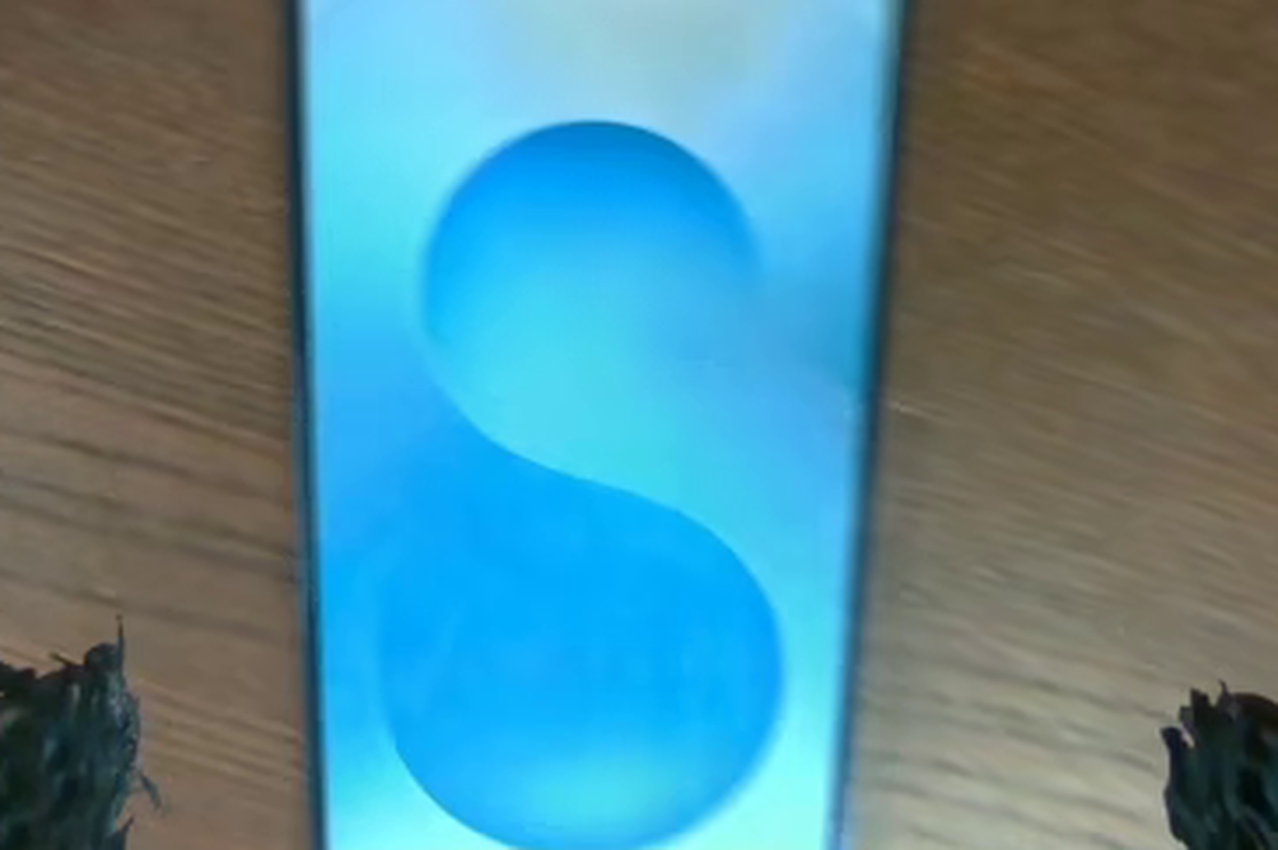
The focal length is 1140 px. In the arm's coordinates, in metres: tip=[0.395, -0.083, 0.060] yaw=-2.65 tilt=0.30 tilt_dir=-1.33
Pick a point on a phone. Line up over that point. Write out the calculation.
Phone: at (600, 61)
Where the gripper would land: (636, 516)
Gap right in the picture ~ -0.005 m
Gap up in the picture ~ 0.061 m
Picture right, in the arm's axes = (cos(yaw), sin(yaw)) = (cos(-2.65), sin(-2.65)) = (-0.882, -0.472)
Picture up, in the arm's axes = (-sin(yaw), cos(yaw)) = (0.472, -0.882)
Move = gap right * picture right + gap up * picture up = -0.005 * (-0.882, -0.472) + 0.061 * (0.472, -0.882) = (0.033, -0.051) m
Target = tip + move = (0.395, -0.083) + (0.033, -0.051) = (0.428, -0.134) m
Distance to move = sqrt(0.033**2 + (-0.051)**2) = 0.061 m
Lined up before moving (within 0.02 m)? 0.061 >= 0.02, so no
